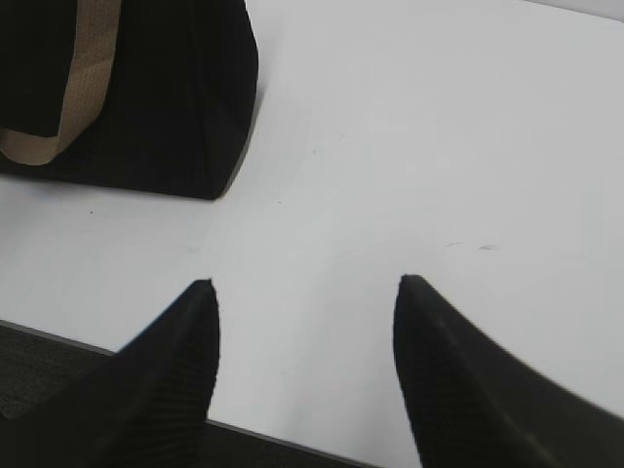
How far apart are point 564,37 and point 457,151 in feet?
0.762

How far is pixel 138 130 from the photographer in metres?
0.357

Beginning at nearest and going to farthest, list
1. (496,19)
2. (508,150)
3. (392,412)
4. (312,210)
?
(392,412) < (312,210) < (508,150) < (496,19)

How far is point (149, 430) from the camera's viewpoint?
69 millimetres

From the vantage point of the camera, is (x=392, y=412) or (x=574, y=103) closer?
(x=392, y=412)

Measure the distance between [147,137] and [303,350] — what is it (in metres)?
0.195

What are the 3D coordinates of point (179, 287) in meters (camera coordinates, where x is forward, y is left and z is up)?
(0.366, 0.102, -0.054)

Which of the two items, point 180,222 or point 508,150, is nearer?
point 180,222

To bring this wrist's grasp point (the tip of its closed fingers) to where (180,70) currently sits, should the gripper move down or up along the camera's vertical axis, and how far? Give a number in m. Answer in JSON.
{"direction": "up", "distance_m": 0.123}

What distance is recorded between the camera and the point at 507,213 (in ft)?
1.366

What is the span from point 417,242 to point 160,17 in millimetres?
252

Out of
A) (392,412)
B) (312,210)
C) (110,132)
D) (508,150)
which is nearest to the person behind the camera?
(392,412)

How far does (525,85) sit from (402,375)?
475 millimetres

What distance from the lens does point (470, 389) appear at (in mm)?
74

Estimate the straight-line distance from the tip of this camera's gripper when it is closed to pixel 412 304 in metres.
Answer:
0.029

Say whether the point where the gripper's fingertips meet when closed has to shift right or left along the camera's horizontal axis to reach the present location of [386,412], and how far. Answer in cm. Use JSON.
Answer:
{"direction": "right", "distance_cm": 5.0}

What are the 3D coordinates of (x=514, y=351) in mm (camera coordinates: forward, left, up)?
(349, -145, -98)

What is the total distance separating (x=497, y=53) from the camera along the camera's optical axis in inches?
21.05

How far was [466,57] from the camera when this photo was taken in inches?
20.84

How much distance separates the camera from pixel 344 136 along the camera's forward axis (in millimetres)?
458

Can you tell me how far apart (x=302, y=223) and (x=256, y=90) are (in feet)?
0.551

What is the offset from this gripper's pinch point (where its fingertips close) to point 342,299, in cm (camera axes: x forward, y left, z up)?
(24.4, -2.3, -3.8)

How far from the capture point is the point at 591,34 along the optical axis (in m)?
0.560

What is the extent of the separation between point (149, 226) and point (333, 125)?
0.644ft

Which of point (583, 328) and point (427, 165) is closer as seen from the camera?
point (583, 328)

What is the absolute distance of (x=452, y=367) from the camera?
8.2 centimetres

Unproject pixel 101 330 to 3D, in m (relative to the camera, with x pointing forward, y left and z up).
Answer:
(0.345, 0.152, -0.081)
